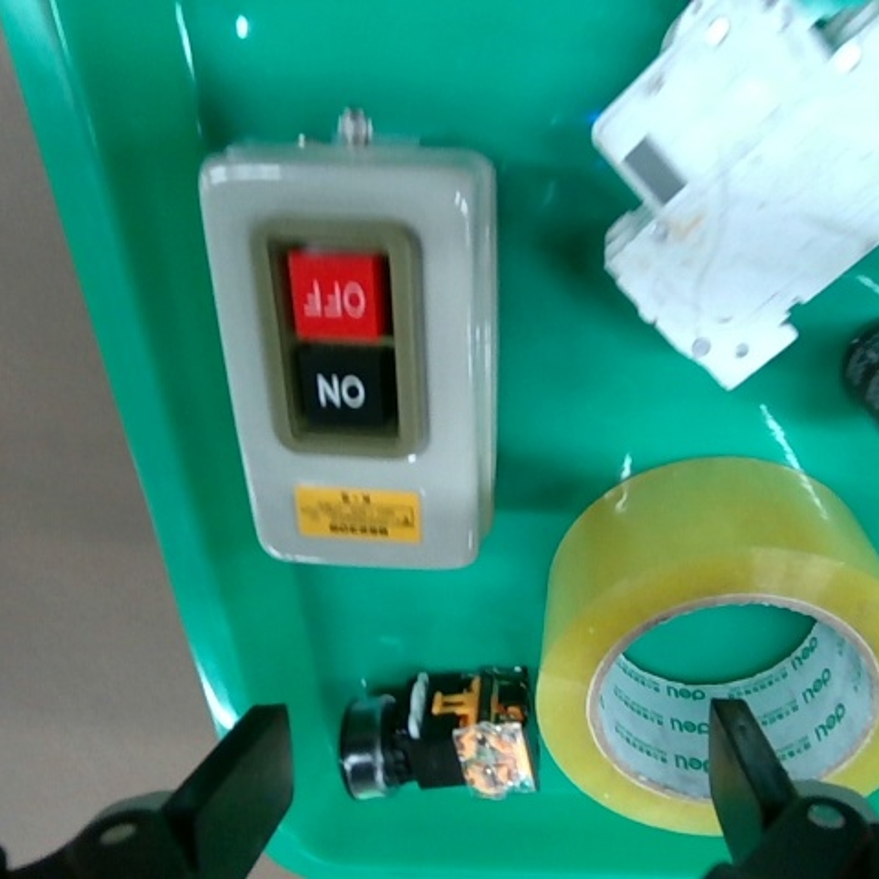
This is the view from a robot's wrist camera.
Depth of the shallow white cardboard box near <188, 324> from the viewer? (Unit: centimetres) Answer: I can't spot any shallow white cardboard box.
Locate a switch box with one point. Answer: <352, 358>
